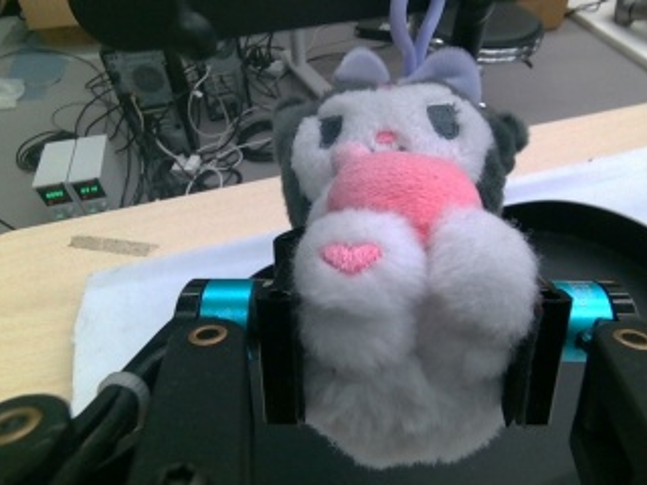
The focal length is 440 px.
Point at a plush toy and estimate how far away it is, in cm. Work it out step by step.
Position in the image: (415, 267)
Edges: (294, 265), (526, 244)
Size in pixels = √((526 − 294)² + (265 − 244)²) = 233 px
Real size ≈ 3.8 cm
Depth = focal length × real size ÷ size in pixels = 440 × 3.8 ÷ 233 = 7.2 cm
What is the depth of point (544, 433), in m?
0.22
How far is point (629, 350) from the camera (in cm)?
6.6
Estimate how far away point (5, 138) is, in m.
1.54
